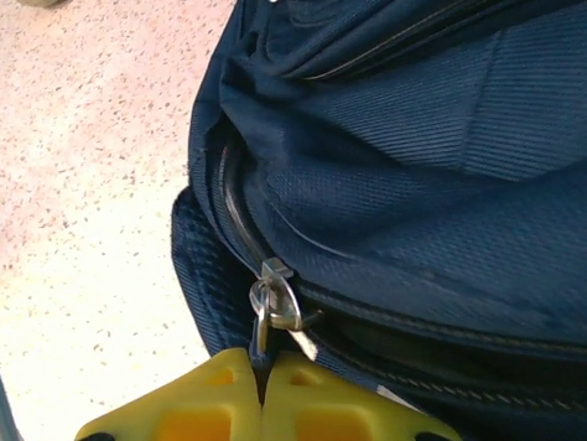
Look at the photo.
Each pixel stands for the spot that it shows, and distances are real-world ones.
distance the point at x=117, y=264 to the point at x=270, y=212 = 19 centimeters
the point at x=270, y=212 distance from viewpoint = 11 centimeters
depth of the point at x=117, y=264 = 27 centimeters
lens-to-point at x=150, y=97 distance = 30 centimeters
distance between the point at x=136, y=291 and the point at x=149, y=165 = 8 centimeters
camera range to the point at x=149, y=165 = 28 centimeters
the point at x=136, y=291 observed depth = 26 centimeters
